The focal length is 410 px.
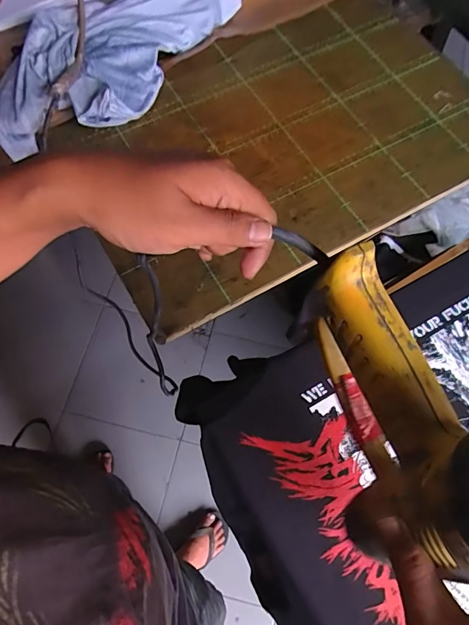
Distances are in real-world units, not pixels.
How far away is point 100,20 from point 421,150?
484 millimetres

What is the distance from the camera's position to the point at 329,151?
582mm

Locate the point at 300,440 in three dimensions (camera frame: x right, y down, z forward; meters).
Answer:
(0.070, 0.138, 0.430)

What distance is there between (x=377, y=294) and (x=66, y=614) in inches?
9.79

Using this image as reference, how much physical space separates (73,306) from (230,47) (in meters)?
1.023

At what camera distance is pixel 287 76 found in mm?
629

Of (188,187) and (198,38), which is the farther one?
(198,38)

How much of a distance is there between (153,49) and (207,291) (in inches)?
13.82

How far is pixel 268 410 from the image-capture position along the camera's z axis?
44.0cm

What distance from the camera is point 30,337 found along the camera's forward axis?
1.402 metres

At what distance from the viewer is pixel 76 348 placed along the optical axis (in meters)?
1.409

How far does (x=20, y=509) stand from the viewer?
0.237 meters

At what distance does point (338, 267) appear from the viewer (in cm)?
23.7

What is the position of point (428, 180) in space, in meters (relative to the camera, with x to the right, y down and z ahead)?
(0.251, -0.168, 0.572)

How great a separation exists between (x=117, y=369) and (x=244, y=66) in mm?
1024

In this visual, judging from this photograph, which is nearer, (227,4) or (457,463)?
(457,463)

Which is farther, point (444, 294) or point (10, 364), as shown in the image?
point (10, 364)

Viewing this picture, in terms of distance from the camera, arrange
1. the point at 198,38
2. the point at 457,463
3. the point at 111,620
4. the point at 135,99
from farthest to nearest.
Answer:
1. the point at 198,38
2. the point at 135,99
3. the point at 111,620
4. the point at 457,463

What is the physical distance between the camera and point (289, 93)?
1.999 ft

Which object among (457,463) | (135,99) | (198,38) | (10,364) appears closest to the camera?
(457,463)

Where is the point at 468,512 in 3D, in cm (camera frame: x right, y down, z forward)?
(9.9, 8.5, 17.1)

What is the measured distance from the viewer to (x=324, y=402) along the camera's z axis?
44.6 cm

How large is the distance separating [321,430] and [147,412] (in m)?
1.009
